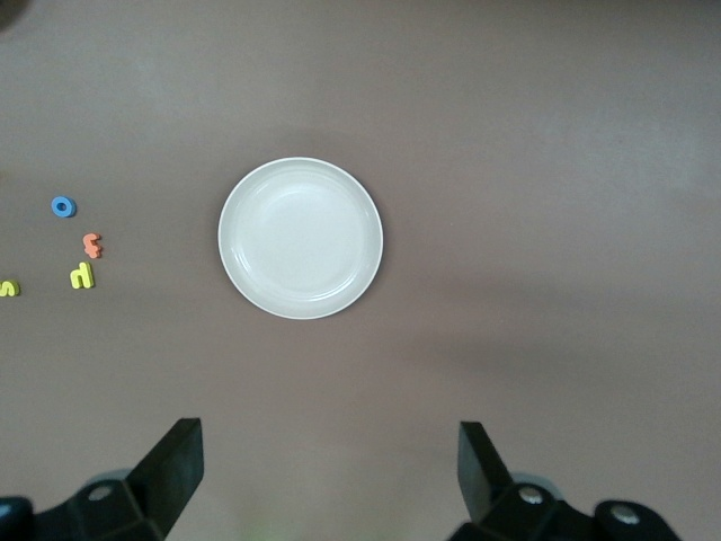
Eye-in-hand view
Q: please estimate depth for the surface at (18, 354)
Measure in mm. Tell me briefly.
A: Relative to the camera, the surface at (18, 354) sits at a depth of 583 millimetres.
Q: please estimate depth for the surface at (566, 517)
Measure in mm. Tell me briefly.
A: Relative to the camera, the surface at (566, 517) sits at a depth of 102 millimetres.
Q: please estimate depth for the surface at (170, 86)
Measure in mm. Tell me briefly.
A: Relative to the camera, the surface at (170, 86) sits at a depth of 509 millimetres.
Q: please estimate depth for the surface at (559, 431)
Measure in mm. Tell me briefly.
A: Relative to the camera, the surface at (559, 431) sits at a depth of 617 millimetres.
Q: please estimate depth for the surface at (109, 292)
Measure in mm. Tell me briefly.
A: Relative to the camera, the surface at (109, 292) sits at a depth of 566 millimetres.
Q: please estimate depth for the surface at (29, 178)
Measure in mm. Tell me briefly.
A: Relative to the camera, the surface at (29, 178) sits at a depth of 531 millimetres.
